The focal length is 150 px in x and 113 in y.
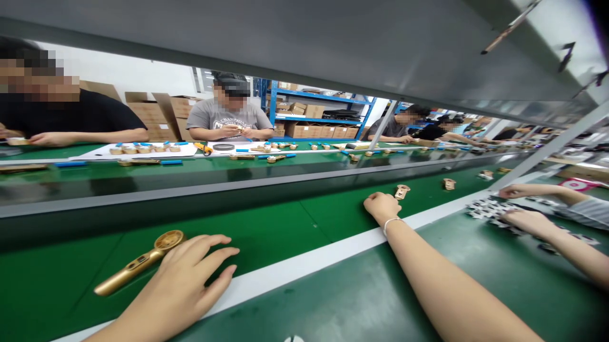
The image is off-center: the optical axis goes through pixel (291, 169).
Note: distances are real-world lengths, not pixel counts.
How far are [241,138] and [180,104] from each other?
1356 mm

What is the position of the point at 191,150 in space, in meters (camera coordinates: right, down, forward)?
(-0.525, -0.132, 0.772)

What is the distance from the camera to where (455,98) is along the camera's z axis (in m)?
1.25

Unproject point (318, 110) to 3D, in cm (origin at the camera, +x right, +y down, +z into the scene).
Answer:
(45.9, -132.6, 249.9)

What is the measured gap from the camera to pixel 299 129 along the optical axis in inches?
99.73

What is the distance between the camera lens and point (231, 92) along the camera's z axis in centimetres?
94.6

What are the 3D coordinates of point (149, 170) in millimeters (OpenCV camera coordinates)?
(-581, 3, 599)

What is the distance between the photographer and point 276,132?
260.0 cm

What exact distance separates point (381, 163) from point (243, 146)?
5.508ft

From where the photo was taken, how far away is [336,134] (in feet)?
9.91

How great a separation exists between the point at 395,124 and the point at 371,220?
1.83 metres

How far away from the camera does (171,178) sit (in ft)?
1.99

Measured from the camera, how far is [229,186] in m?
0.49

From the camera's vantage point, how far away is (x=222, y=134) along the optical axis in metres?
0.87

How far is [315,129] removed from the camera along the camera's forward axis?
2.70m
